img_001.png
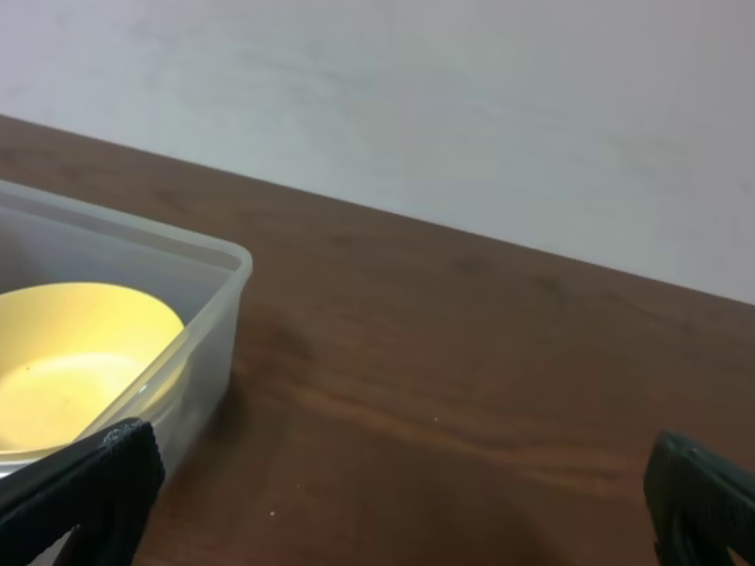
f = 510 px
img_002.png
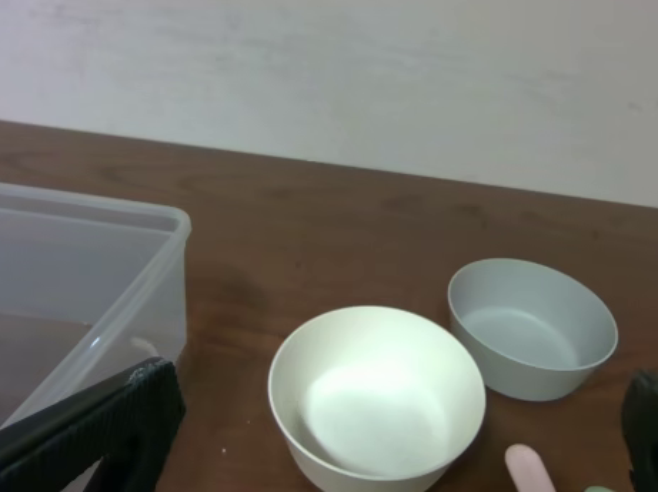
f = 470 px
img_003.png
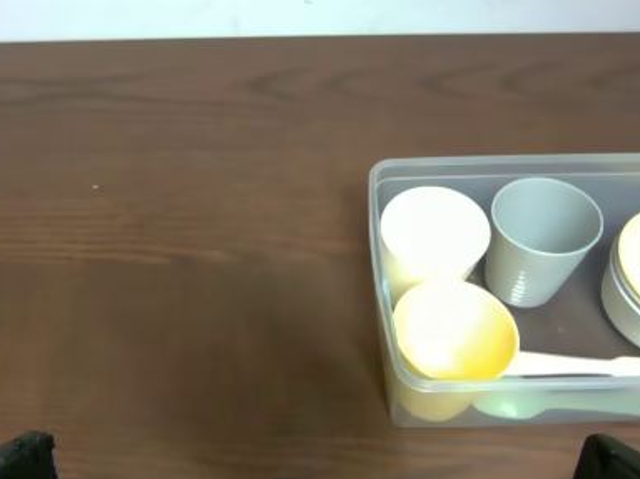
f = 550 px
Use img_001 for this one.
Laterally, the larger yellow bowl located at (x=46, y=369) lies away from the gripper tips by 18.2 cm left.
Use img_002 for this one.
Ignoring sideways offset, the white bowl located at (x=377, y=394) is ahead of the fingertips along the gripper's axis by 15.8 cm.
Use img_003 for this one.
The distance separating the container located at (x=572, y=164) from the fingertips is 38.7 cm.
